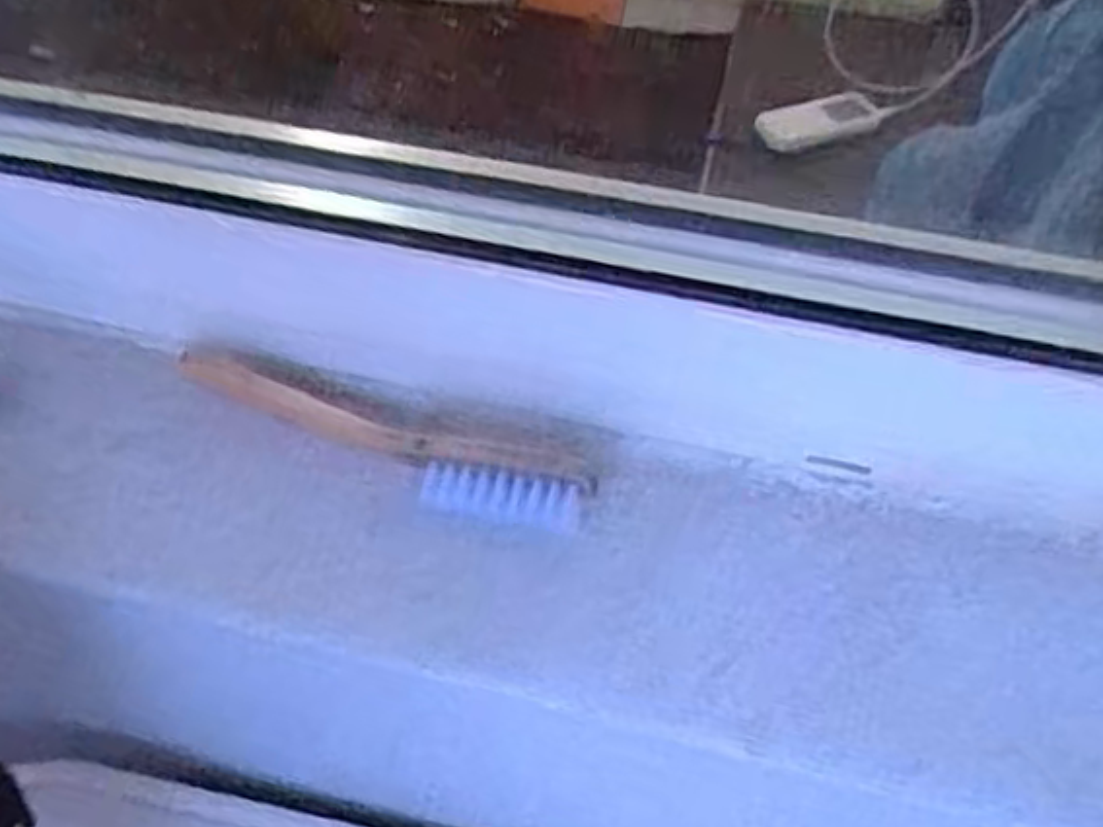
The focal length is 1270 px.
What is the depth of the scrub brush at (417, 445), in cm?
57.9
